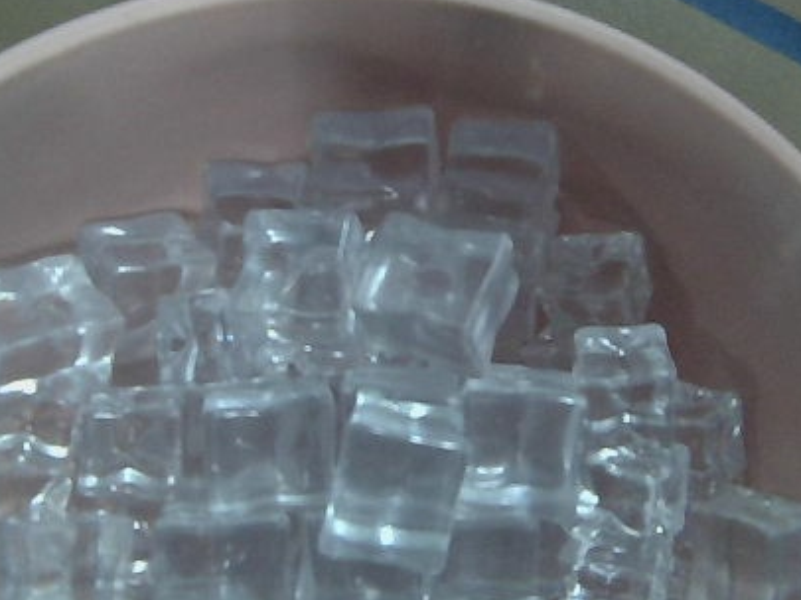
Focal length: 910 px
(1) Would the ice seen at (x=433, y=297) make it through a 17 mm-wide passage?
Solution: no
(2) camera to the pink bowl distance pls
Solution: 150 mm or so.
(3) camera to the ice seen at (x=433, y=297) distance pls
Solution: Close to 165 mm.
